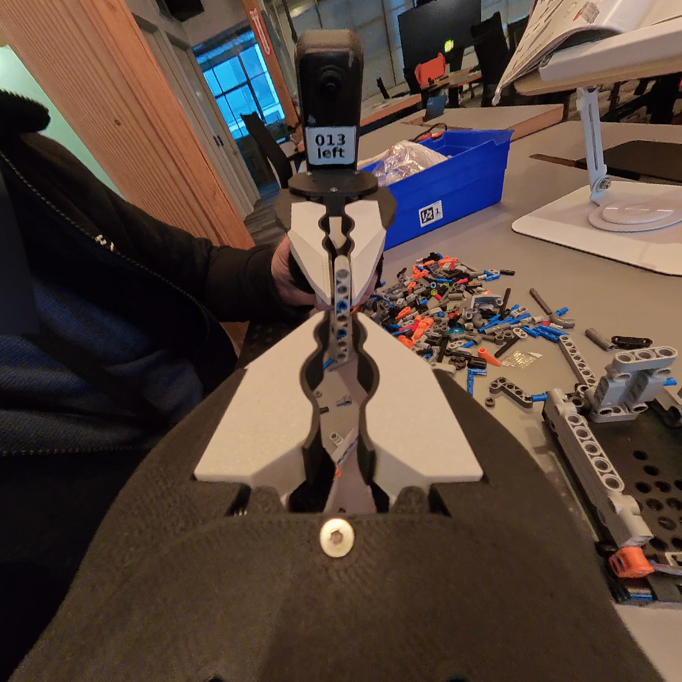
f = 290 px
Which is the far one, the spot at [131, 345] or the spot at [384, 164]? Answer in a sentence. Of the spot at [131, 345] and the spot at [384, 164], the camera is farther from the spot at [384, 164].
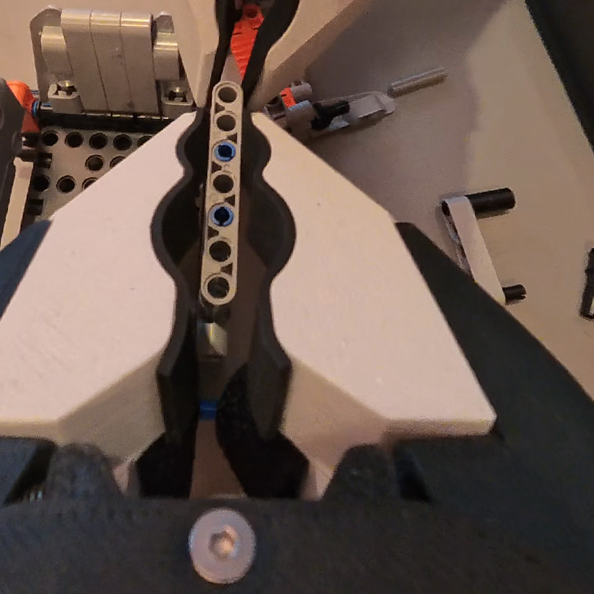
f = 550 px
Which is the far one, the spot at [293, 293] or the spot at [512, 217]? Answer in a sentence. Of the spot at [293, 293] and the spot at [512, 217], the camera is farther from the spot at [512, 217].
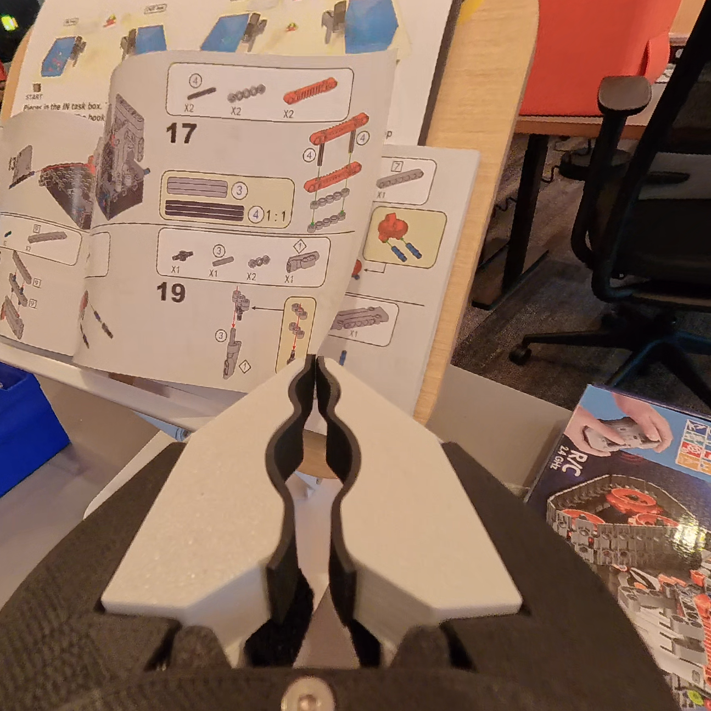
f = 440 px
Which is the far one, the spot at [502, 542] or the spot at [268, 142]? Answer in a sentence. Of the spot at [502, 542] and the spot at [268, 142], the camera is farther from the spot at [268, 142].
